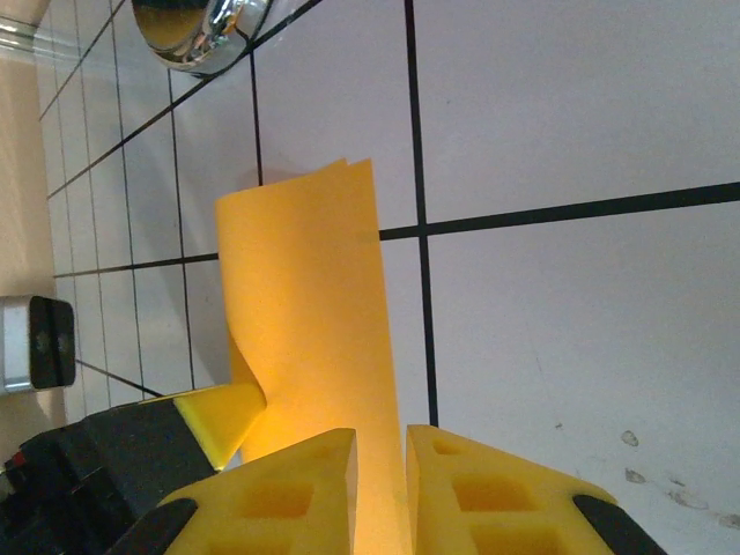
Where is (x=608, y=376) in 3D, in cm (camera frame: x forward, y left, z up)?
(11.7, -6.2, -2.4)

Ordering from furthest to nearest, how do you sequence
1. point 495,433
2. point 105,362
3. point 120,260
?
1. point 105,362
2. point 120,260
3. point 495,433

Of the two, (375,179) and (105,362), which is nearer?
(375,179)

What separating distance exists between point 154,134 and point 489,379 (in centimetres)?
29.1

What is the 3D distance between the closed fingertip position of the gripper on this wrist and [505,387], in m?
0.060

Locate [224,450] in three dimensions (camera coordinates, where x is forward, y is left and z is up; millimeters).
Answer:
(184, 59, -68)

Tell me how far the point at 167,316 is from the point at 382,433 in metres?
0.213

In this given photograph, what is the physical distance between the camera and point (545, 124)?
0.124 metres

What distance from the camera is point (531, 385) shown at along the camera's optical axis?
0.133m

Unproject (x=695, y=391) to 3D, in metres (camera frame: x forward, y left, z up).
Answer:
(0.104, -0.075, -0.025)

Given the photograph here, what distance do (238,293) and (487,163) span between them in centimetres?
14.9

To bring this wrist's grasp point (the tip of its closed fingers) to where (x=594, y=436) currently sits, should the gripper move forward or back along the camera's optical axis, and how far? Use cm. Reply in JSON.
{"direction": "forward", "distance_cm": 2.8}

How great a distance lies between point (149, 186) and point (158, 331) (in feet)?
0.349

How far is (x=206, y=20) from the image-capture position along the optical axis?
0.715ft

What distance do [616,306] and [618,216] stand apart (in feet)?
0.074

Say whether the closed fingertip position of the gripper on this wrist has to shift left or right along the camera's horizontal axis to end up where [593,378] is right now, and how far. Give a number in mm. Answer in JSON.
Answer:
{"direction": "right", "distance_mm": 57}

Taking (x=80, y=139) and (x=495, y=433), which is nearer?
(x=495, y=433)

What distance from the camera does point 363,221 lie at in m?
0.177

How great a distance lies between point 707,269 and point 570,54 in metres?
0.063

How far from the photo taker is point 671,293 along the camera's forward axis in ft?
0.348

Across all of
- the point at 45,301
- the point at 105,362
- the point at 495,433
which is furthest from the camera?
the point at 105,362

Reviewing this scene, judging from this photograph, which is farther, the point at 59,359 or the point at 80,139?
the point at 80,139

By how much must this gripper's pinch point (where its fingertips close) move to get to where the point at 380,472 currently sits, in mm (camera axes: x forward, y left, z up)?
(87, -2, -41)

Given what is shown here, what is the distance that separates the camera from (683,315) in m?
0.105

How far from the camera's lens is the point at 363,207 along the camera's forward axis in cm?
17.6

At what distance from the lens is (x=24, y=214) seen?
2.031ft

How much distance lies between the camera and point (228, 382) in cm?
26.6
